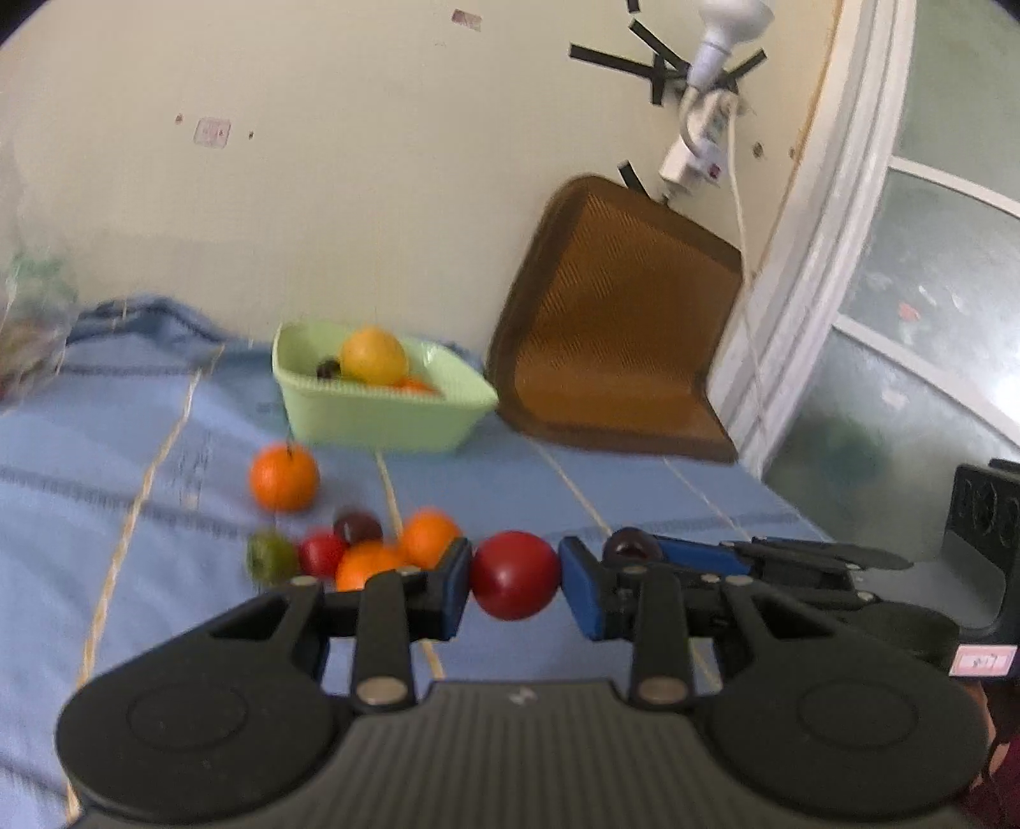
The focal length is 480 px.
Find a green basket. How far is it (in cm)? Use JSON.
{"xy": [383, 421], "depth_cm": 31.8}
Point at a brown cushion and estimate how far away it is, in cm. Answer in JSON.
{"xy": [612, 319], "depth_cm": 55.6}
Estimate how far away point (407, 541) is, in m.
0.223
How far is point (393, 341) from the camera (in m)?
0.411
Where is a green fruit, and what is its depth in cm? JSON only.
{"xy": [271, 557], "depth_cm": 18.6}
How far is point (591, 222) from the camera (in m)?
0.468
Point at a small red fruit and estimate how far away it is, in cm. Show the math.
Location: (515, 565)
Edge pixels: (515, 530), (515, 620)
Apparent size = 620 - 530 = 90 px
Actual size ≈ 2.9 cm
Depth = focal length × actual size / apparent size = 480 × 2.9 / 90 = 15.5 cm
